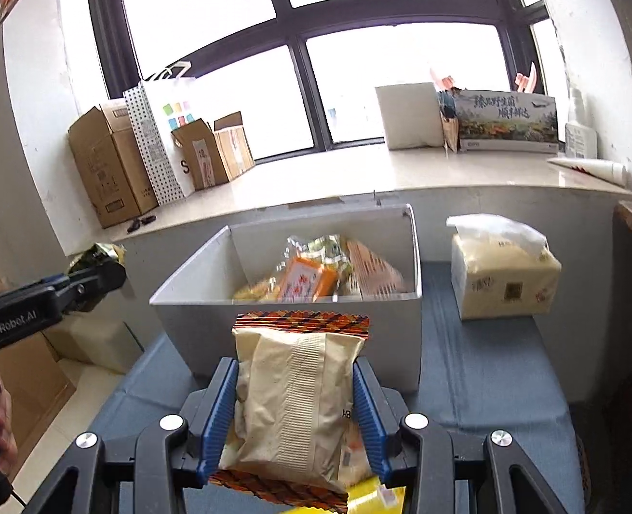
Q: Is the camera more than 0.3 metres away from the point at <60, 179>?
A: Yes.
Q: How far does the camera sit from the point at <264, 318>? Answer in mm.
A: Around 132 millimetres.
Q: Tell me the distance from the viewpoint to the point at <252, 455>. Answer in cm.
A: Around 8.5 centimetres.
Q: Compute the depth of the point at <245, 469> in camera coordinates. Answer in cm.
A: Around 8.4 centimetres.
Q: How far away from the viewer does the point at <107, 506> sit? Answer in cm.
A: Around 3.8 centimetres.
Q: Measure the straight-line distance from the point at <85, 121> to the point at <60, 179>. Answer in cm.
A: Around 20.4 centimetres.
